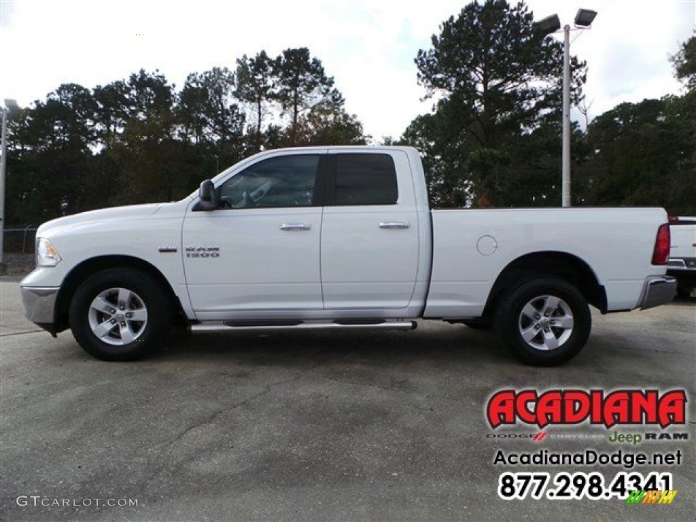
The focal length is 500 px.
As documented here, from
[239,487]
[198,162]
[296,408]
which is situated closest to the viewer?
[239,487]

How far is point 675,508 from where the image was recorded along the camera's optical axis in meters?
2.48

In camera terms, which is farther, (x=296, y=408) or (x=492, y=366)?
(x=492, y=366)

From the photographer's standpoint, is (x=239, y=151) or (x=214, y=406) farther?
(x=239, y=151)

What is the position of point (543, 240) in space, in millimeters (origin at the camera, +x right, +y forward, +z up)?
(1784, 4535, 183)

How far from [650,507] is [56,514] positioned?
9.66ft

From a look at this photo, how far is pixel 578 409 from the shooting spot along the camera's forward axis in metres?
3.50

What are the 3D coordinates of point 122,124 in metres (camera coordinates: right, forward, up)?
(-23.90, 52.53, 14.41)

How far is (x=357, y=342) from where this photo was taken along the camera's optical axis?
561 cm

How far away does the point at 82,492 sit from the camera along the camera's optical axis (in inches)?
102

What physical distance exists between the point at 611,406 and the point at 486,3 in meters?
30.5

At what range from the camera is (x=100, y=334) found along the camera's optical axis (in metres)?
4.67

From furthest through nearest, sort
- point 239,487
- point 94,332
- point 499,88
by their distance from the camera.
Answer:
point 499,88, point 94,332, point 239,487

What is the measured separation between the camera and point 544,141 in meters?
28.9

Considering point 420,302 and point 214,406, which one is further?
point 420,302

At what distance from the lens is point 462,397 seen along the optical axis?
12.8 ft

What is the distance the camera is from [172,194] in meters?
35.9

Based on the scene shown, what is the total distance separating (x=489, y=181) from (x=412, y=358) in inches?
1005

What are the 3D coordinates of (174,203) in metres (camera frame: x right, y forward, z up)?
(-1.69, 4.84, 0.56)

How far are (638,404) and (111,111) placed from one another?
57969mm

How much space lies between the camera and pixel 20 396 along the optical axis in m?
3.95

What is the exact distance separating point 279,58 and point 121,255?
36365mm

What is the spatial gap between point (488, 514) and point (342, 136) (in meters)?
33.6
